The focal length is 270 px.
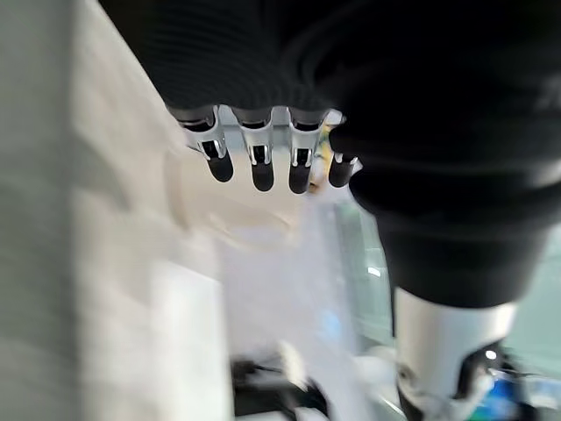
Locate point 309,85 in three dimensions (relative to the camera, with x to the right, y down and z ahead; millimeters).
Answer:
(5, -32, 62)

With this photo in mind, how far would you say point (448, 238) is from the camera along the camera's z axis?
73mm

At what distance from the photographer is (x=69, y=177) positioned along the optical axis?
14.6 cm

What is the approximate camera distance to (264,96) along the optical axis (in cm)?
7.6

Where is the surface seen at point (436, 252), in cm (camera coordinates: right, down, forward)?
(4.2, 0.7, 7.7)

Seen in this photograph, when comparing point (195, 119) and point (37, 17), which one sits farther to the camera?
point (37, 17)

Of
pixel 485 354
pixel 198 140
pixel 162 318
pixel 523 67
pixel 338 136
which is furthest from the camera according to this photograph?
pixel 162 318

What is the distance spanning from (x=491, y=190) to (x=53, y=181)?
188 millimetres

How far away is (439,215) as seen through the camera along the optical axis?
0.066m

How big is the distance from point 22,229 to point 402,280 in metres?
0.178

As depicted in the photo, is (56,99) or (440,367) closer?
(440,367)

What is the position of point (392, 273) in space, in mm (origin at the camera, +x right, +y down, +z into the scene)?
(35, 15, 92)

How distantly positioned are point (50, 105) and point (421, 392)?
0.742 ft

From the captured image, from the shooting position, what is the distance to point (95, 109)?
16.4cm

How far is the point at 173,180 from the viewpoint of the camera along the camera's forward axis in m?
0.264

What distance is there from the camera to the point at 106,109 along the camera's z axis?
0.570ft

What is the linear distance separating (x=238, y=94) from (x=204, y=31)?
0.022 meters

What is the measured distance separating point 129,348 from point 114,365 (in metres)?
0.018

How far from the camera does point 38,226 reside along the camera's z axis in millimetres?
139

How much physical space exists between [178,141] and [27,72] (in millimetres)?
135

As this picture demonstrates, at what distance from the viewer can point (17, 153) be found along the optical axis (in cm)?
14.3

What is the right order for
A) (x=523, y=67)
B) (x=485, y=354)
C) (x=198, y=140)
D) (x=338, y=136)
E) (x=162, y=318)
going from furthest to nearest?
(x=162, y=318) > (x=198, y=140) > (x=485, y=354) > (x=338, y=136) > (x=523, y=67)
